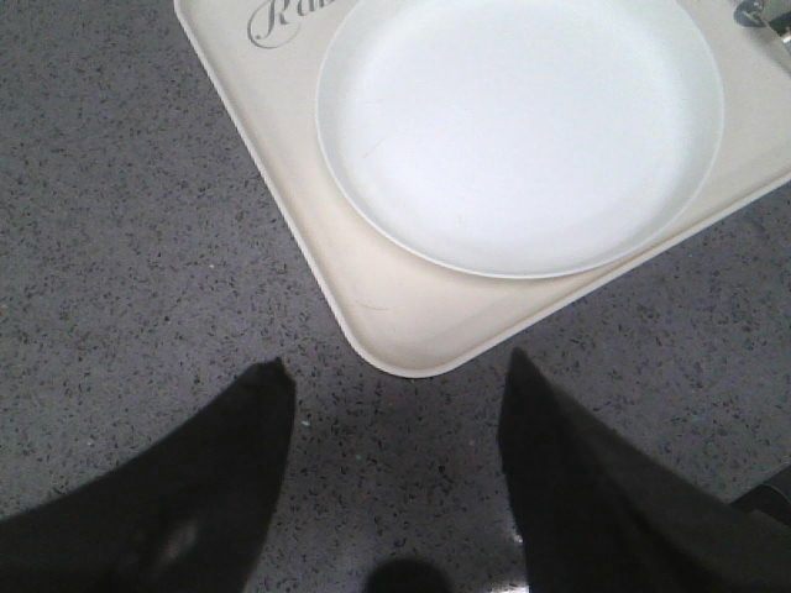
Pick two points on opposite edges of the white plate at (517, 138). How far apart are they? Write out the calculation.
True size ≈ 18.1 cm
Edges: (319, 138), (719, 138)
Size in pixels = 719 − 319 = 400 px
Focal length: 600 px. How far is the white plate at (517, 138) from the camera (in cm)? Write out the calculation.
Depth = focal length × true size / size in pixels = 600 × 18.1 / 400 = 27.1 cm
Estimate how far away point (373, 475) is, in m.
0.24
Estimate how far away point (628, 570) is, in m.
0.07
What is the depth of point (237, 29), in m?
0.33
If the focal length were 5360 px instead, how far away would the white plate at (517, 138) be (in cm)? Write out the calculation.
Depth = focal length × true size / size in pixels = 5360 × 18.1 / 400 = 242.5 cm
